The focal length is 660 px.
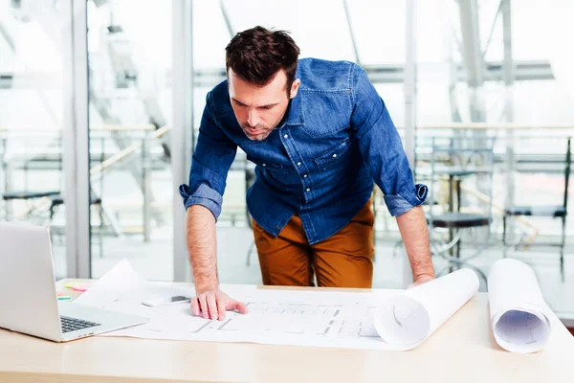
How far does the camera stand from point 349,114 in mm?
1762

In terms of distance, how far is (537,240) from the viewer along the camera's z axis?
3500 mm

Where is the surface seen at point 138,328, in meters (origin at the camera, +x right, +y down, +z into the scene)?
(-0.29, 0.27, 1.28)

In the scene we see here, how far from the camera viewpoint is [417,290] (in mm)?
1227

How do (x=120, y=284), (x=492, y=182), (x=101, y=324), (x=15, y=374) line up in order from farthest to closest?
(x=492, y=182), (x=120, y=284), (x=101, y=324), (x=15, y=374)

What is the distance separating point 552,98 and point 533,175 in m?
0.41

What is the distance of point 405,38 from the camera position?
11.3 feet

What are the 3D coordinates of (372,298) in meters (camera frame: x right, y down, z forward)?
(0.20, 0.25, 1.54)

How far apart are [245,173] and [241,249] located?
42cm

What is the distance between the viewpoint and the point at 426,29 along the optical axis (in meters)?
3.45

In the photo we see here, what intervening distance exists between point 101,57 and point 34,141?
660 millimetres

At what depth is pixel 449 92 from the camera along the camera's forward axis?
3.50m

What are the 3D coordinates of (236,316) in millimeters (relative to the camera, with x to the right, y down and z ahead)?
(-105, 260, 1381)

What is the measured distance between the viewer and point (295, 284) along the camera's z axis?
2020mm

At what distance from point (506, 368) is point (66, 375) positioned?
27.3 inches

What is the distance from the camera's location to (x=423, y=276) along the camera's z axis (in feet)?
5.28

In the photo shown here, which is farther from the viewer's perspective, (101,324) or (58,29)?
(58,29)

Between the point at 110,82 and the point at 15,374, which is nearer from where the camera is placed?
the point at 15,374

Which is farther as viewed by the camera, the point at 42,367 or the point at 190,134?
the point at 190,134

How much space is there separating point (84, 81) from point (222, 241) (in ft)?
3.87

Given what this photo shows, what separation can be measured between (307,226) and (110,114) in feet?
7.21

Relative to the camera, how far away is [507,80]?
345 centimetres

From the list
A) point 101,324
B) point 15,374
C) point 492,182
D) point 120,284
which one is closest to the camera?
point 15,374
